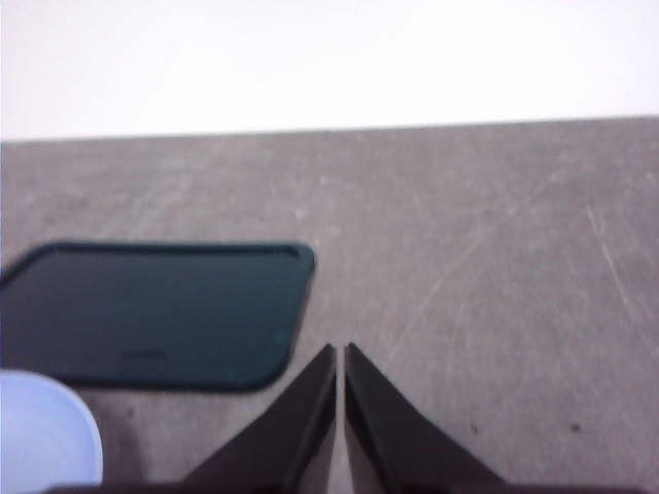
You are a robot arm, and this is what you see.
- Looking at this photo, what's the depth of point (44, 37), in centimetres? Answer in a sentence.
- Point (44, 37) sits 68.7cm from the camera.
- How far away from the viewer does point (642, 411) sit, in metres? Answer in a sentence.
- The estimated depth of point (642, 411) from the camera is 0.255m.
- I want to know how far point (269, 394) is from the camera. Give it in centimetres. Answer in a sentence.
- Measured from the camera, point (269, 394) is 28.0cm away.
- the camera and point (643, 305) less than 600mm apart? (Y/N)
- Y
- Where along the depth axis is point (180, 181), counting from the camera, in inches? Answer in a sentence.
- In camera coordinates, point (180, 181) has a depth of 22.7in.
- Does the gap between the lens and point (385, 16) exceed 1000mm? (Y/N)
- N
